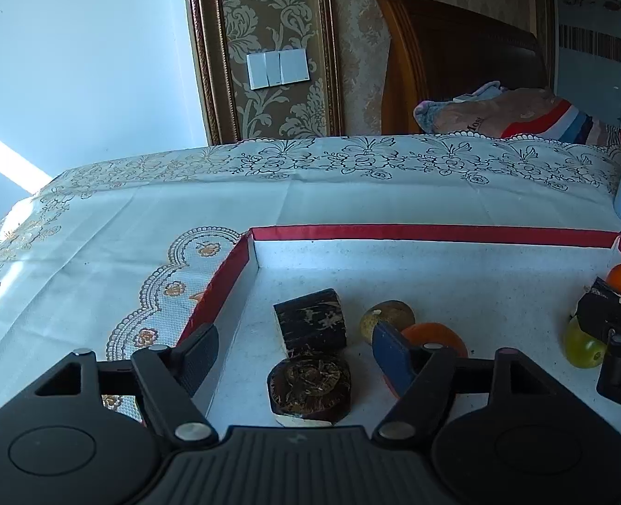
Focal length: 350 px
Prompt: If I'm looking through this camera, how far away is the red-rimmed white tray located at (434, 234)?
Response: About 234 mm from the camera.

Prompt: Depth to the dark cylinder chunk located at (309, 323), please.
Response: Somewhere near 173 mm.

Prompt: How far apart, point to point, are the embroidered cloth located at (113, 234) and the red-rimmed white tray located at (434, 234)?
Response: Just about 306 mm.

Prompt: Check whether the distance from the camera to the embroidered cloth located at (113, 234) is below 600 mm. Write 1 for yes and 0 for no.
Response: 1

Prompt: Which one is closer to the lens, pixel (173, 239) or pixel (66, 90), in this image?
Response: Pixel (173, 239) is nearer the lens.

Prompt: When you look at this photo, can you tell me which of the two, pixel (527, 400) or pixel (203, 223), is positioned farther away from the camera that took it?
Response: Pixel (203, 223), it's more distant.

